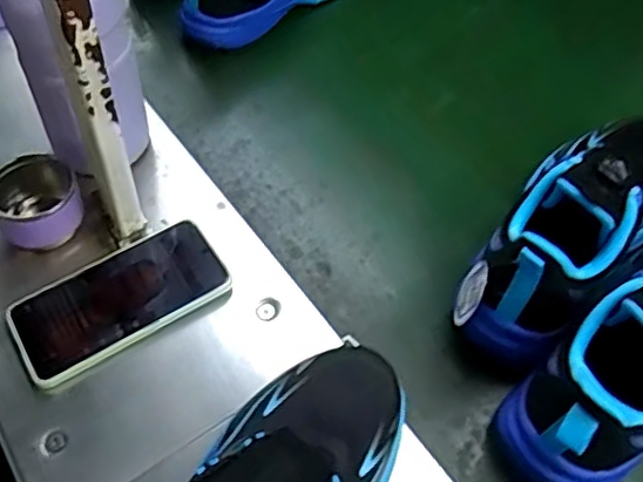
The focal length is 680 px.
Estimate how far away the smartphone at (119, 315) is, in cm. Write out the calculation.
Opposite edges: (18, 355), (217, 254)
Physical size parallel to the image plane ≈ 17.3 cm
Size in the image = √((217 - 18)² + (355 - 254)²) = 223 px
Depth = focal length × physical size / size in the image = 680 × 17.3 / 223 = 52.8 cm
